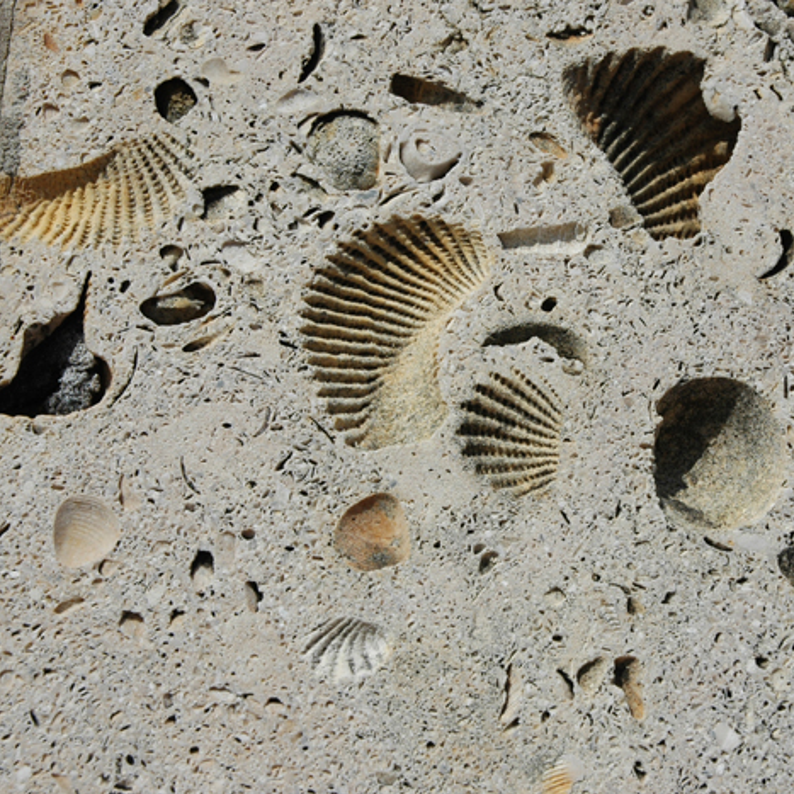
| the hole in stone at x=716, y=454 camera range | 27.3 cm |
| the small white scallop shell at x=347, y=650 depth | 25.8 cm |
| 3D dist the fossil shell at x=388, y=325 to the small white scallop shell at x=347, y=650 | 7.0 cm |
| the fossil shell at x=388, y=325 depth from viewpoint | 27.1 cm |
| sensor-to-pixel x=565, y=505 distance | 26.3 cm |
| pixel x=459, y=575 depth estimate | 26.0 cm |
